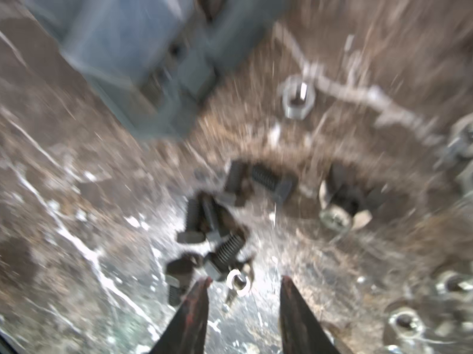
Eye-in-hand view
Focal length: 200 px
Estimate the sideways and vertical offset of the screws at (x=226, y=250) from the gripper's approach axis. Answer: 1.3 centimetres left; 2.6 centimetres down.
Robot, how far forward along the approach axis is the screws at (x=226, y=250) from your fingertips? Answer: Roughly 5.0 centimetres.
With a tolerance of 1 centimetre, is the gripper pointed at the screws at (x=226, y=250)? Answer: No.
